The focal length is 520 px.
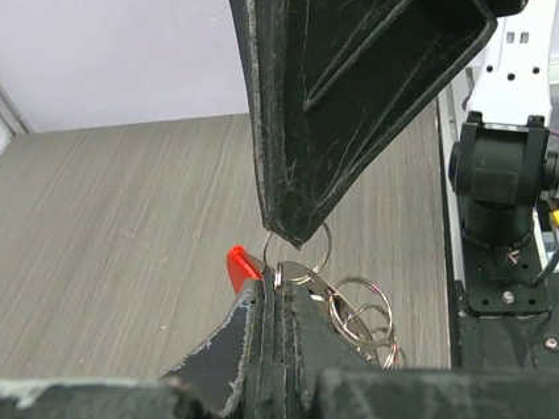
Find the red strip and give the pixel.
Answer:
(243, 264)

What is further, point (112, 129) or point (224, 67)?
point (112, 129)

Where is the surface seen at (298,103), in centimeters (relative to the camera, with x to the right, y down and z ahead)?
(0.5, -2.7, 13.5)

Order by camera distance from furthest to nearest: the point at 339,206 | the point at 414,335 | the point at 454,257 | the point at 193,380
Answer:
the point at 339,206 > the point at 454,257 > the point at 414,335 > the point at 193,380

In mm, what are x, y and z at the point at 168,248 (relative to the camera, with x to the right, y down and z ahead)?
(-134, 47, 625)

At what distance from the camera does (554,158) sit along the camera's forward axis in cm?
41.7

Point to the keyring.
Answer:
(363, 307)

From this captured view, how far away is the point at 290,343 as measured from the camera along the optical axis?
0.10 m

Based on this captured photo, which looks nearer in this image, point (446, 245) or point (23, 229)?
point (446, 245)

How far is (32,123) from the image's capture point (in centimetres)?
91.8

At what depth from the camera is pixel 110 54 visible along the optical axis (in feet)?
2.60

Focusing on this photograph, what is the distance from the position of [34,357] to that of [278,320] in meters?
0.53

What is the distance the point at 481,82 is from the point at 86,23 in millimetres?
585

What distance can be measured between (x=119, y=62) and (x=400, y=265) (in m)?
0.54

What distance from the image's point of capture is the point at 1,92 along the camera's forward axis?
34.53 inches

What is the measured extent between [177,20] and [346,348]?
724 millimetres

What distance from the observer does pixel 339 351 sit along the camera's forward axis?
91 mm

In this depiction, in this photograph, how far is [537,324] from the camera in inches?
17.57

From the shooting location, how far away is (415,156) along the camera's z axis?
2.100 ft
